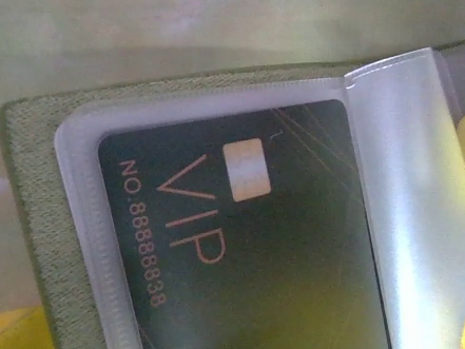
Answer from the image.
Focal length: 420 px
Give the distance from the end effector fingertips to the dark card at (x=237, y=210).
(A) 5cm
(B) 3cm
(B)
